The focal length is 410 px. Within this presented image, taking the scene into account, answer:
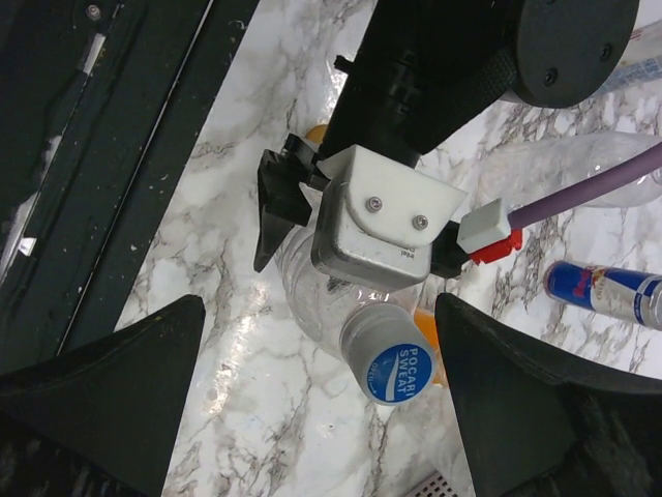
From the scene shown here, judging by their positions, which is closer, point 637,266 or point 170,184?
point 170,184

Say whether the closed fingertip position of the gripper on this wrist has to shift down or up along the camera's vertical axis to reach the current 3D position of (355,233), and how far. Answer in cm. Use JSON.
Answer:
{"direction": "up", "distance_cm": 2.6}

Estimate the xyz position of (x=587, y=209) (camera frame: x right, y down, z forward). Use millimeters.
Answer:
(315, -51, 500)

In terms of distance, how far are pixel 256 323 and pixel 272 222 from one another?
20.0cm

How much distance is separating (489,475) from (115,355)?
0.094 m

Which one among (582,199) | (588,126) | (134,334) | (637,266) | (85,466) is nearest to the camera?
(85,466)

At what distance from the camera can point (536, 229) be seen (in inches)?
19.01

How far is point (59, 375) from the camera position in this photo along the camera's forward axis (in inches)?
3.13

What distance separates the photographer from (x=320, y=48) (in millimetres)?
394

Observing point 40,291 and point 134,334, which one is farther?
point 40,291

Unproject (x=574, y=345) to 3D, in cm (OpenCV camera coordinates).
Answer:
(31.1, 12.2, 51.9)

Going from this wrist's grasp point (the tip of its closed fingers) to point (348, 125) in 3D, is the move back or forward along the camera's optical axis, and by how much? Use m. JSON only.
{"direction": "forward", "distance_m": 0.067}

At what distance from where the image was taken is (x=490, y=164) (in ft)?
1.499

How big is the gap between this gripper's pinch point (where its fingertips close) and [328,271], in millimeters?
13

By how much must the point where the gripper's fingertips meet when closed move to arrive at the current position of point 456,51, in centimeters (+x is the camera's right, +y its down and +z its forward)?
(5.4, -9.8, 0.9)

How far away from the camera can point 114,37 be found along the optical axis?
345mm

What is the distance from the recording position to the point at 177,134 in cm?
37.2

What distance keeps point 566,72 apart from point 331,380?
0.364 metres

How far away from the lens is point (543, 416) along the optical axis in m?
0.072

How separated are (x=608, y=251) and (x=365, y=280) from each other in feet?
1.629

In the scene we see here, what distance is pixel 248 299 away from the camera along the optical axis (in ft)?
1.317

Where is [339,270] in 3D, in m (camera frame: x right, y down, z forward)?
(0.002, 0.007, 0.152)

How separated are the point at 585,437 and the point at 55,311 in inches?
16.33

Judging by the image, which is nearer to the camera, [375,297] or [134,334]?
[134,334]

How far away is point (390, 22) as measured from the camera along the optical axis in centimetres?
19.7

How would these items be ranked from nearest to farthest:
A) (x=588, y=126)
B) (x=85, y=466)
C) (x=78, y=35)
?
(x=85, y=466), (x=78, y=35), (x=588, y=126)

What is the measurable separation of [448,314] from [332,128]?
0.135 meters
